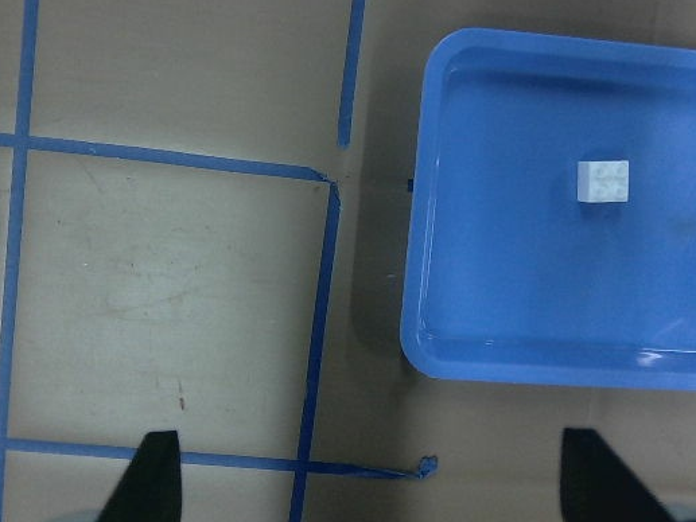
Input: Width of the white block near (605, 179) greater than 0.09 m? (yes/no)
Output: no
